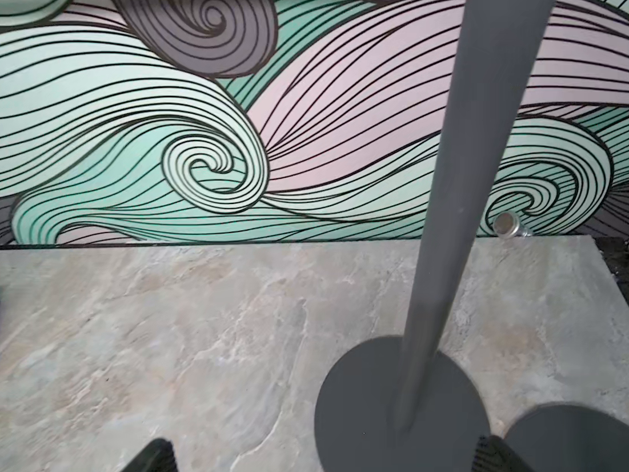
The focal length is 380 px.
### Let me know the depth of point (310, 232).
About 46.5 centimeters

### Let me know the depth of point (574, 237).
About 42.3 centimeters

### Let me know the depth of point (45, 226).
About 48.4 centimeters

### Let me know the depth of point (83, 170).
About 42.8 centimeters

